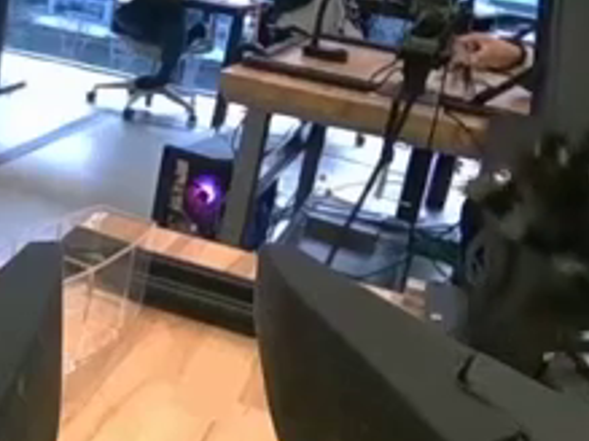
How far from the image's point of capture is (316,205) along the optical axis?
10.085 ft

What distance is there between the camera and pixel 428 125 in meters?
1.87

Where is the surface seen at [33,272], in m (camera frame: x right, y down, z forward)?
(-0.028, 0.006, 0.092)

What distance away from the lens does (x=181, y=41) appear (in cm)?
418.0

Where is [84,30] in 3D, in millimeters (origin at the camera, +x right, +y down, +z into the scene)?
(-1113, -1013, 4511)

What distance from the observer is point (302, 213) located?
9.620 ft

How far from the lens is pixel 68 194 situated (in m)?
3.43

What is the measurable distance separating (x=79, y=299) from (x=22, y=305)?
547 millimetres

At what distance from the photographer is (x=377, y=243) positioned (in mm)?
2935

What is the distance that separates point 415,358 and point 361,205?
9.531 feet

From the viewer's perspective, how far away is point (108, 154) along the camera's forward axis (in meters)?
4.07

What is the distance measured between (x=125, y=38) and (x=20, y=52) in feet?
2.40

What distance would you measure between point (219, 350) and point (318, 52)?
1.76 metres

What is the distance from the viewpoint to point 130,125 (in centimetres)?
452.0

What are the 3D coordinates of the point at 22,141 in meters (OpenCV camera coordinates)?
(-1.271, -0.366, 3.952)

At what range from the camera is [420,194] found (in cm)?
292.3
